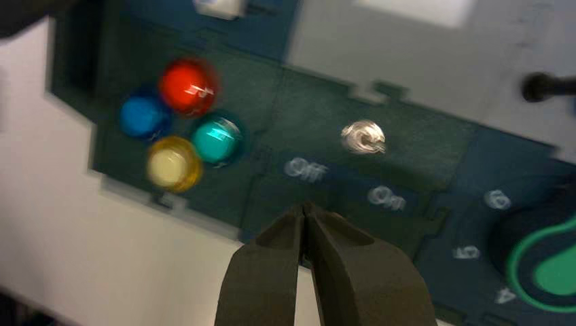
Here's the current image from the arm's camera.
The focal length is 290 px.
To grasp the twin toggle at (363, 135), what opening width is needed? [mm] 21 mm
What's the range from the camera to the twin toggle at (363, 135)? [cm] 14.9 cm
